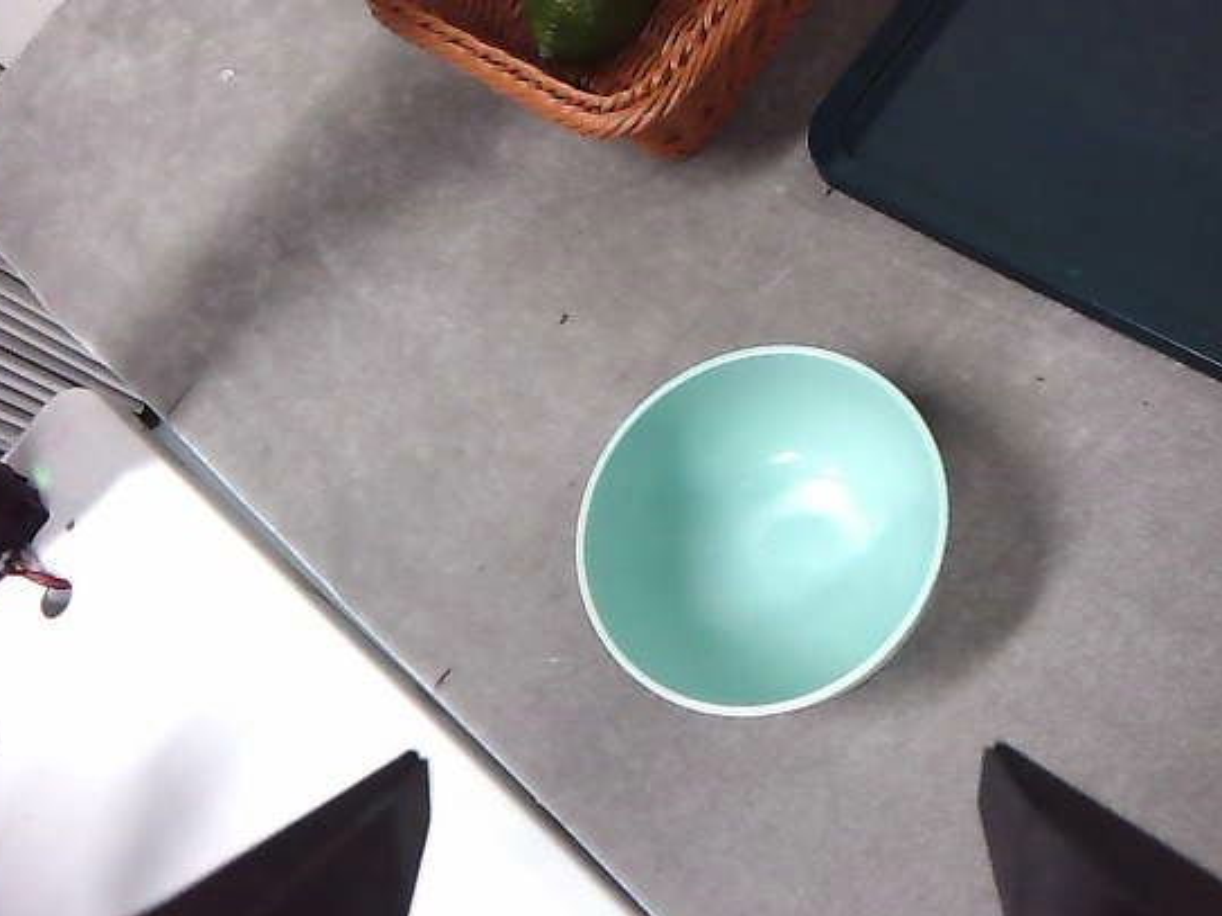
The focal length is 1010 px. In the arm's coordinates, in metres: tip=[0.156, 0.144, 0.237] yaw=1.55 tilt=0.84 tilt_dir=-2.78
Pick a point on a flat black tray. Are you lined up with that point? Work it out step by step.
Flat black tray: pixel (1137, 183)
Spot straight below the gripper: (976, 890)
Error right in the picture: about 0.078 m
Error up in the picture: about 0.234 m
Picture right, in the arm's axes = (cos(yaw), sin(yaw)) = (cos(1.55), sin(1.55)) = (0.021, 1.000)
Picture up, in the arm's axes = (-sin(yaw), cos(yaw)) = (-1.000, 0.021)
Move = error right * picture right + error up * picture up = 0.078 * (0.021, 1.000) + 0.234 * (-1.000, 0.021) = (-0.232, 0.083) m
New position = tip + move = (0.156, 0.144) + (-0.232, 0.083) = (-0.076, 0.227) m
Distance to move = sqrt((-0.232)^2 + 0.083^2) = 0.246 m
Lined up (within 0.02 m)? 0.246 >= 0.02, so no
